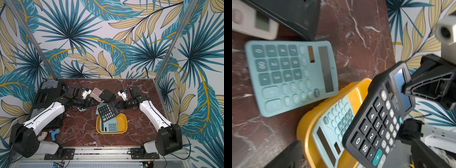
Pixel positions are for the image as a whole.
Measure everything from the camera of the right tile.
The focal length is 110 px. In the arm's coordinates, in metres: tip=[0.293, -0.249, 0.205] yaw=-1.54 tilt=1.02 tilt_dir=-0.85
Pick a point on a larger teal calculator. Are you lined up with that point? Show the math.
Larger teal calculator: pixel (292, 77)
Where the gripper would land if lowered vertically: (277, 115)
Offset right in the picture: about 0.013 m
Offset up in the picture: about 0.068 m
Picture right, in the arm's axes = (cos(yaw), sin(yaw)) = (cos(-1.54), sin(-1.54)) = (0.031, -1.000)
Picture up, in the arm's axes = (-sin(yaw), cos(yaw)) = (1.000, 0.031)
Move = offset right * picture right + offset up * picture up = 0.013 * (0.031, -1.000) + 0.068 * (1.000, 0.031) = (0.068, -0.011) m
Goal = tip + move = (0.293, -0.249) + (0.068, -0.011) = (0.361, -0.260) m
Distance to move = sqrt(0.068^2 + (-0.011)^2) = 0.069 m
Lined up (within 0.02 m)? 0.069 >= 0.02, so no
